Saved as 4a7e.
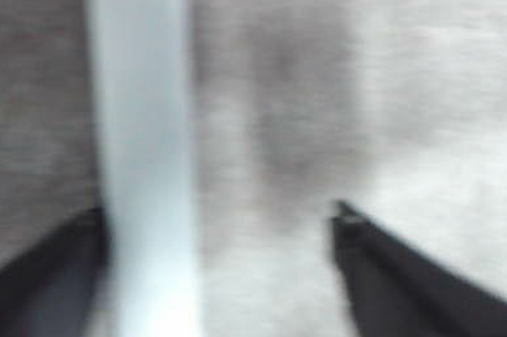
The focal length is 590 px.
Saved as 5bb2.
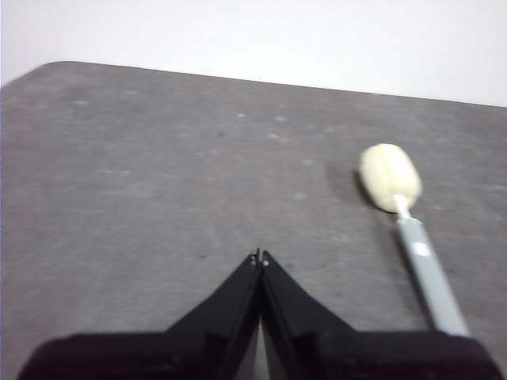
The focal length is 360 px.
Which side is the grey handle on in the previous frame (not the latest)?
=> Left.
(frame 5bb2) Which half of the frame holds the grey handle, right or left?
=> Right.
